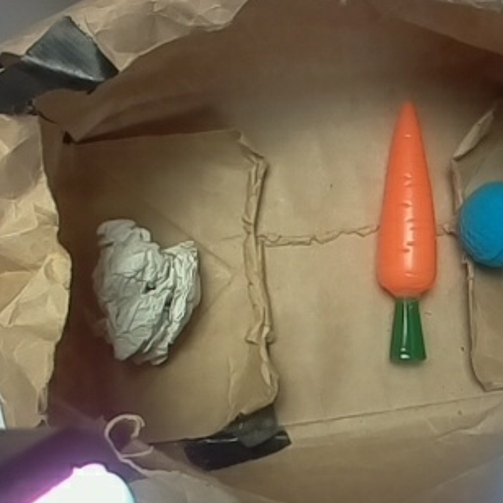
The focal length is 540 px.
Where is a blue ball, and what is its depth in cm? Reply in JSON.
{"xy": [502, 217], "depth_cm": 22.9}
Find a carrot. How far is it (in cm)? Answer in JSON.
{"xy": [407, 210], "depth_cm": 24.7}
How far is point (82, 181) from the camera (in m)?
0.257
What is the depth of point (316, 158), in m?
0.266
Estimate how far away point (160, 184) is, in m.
0.258
